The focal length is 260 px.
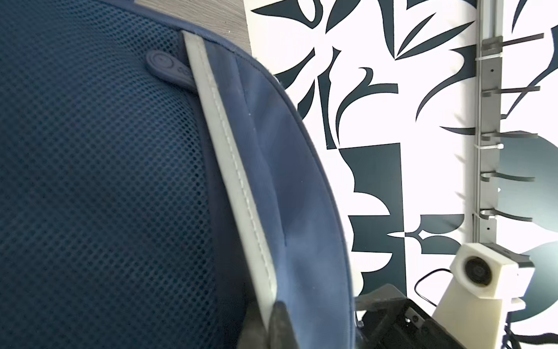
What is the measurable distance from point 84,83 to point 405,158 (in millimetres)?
633

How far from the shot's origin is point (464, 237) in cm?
62.7

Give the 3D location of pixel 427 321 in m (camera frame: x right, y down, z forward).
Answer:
(0.117, 0.109, 0.218)

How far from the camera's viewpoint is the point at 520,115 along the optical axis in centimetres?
52.8

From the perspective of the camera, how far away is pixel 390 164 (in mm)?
624

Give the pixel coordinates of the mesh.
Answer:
(43,188)

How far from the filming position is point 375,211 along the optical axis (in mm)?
666

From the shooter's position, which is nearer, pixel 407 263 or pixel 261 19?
pixel 261 19

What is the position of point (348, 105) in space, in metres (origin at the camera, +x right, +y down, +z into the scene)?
(0.158, -0.149, 0.612)

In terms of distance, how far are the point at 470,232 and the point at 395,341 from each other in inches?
20.19

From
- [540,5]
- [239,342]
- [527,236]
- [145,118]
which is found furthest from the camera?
[527,236]

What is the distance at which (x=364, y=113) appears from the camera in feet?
1.994

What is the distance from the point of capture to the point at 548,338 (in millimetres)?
236

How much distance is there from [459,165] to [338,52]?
34.4 cm

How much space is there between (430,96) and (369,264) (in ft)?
1.339

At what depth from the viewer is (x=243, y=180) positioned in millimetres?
92

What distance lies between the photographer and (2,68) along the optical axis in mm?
70

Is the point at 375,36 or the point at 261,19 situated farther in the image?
the point at 261,19
